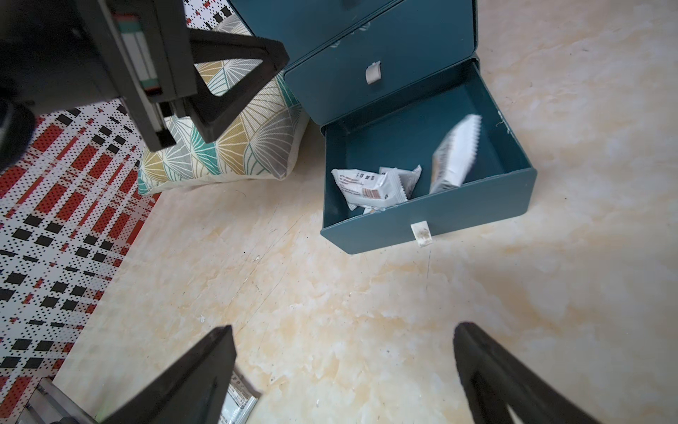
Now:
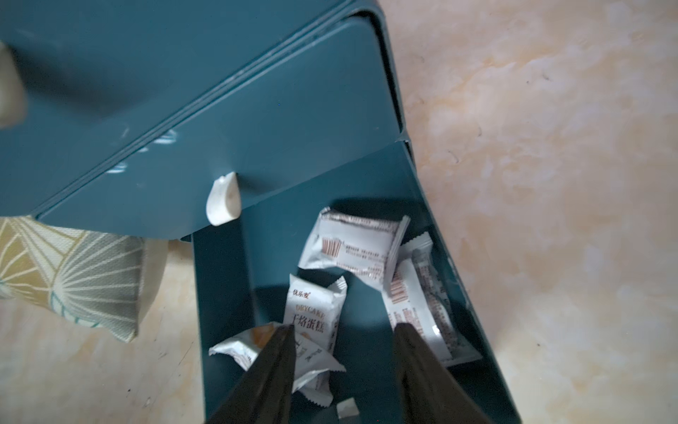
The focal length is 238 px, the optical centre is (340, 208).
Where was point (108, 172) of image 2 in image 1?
[331, 46]
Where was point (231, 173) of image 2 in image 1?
[379, 61]
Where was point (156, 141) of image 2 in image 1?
[359, 28]
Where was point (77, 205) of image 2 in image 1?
[303, 70]
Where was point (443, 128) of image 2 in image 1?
[503, 85]
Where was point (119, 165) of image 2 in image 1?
[337, 42]
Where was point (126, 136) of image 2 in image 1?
[352, 22]
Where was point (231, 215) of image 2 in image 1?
[377, 76]
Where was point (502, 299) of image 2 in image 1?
[540, 175]
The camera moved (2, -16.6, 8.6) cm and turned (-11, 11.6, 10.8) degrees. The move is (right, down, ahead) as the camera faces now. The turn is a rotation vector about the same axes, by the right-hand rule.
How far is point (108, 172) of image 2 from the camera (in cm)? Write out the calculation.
Same point in image 1: (331, 46)
Lens distortion: small, but non-square pixels can throw off triangulation
Estimated depth ≈ 10.5 cm
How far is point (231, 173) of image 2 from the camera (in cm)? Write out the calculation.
Same point in image 1: (379, 61)
Lens distortion: small, but non-square pixels can throw off triangulation
Estimated depth ≈ 12.6 cm
